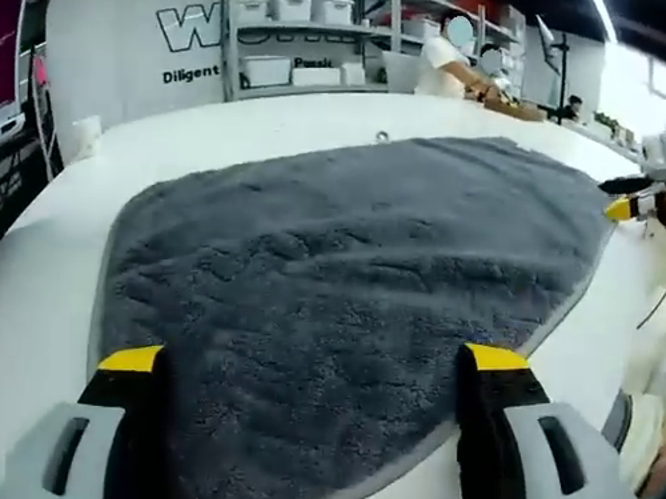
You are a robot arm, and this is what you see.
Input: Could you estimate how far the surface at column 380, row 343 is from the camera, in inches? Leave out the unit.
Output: 4.9
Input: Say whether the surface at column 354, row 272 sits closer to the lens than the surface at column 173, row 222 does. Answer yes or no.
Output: yes
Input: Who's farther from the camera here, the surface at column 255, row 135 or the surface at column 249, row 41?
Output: surface at column 249, row 41
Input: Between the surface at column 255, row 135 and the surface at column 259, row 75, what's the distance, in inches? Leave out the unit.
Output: 79.8
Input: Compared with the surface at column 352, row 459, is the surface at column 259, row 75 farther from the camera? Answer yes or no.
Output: yes
